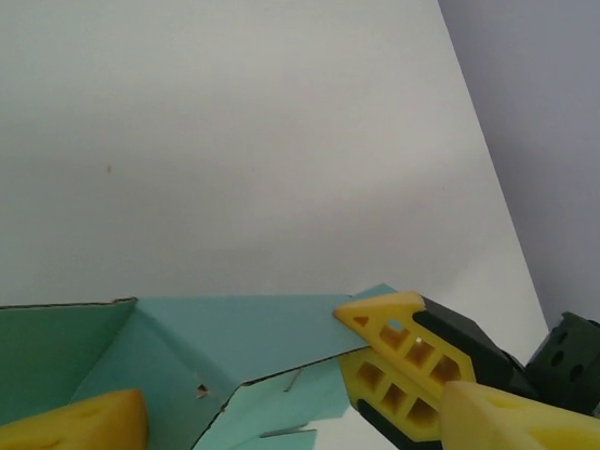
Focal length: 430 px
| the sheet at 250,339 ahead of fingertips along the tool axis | 2.3 cm |
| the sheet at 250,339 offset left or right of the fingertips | left by 1.0 cm |
